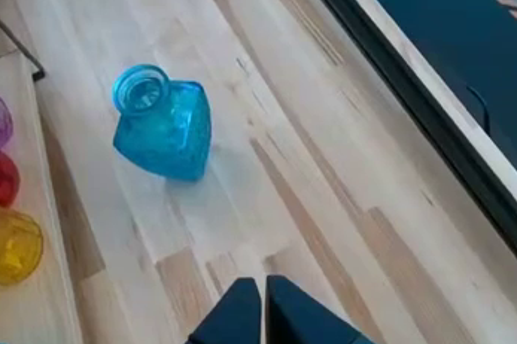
Would a rule saying the gripper must be to the left of the square cyan vase, in the camera's view, be satisfied?

No

If one arm comes in from the left edge of the photo and another from the right, which arm is nearer to the square cyan vase, left or right?

Left

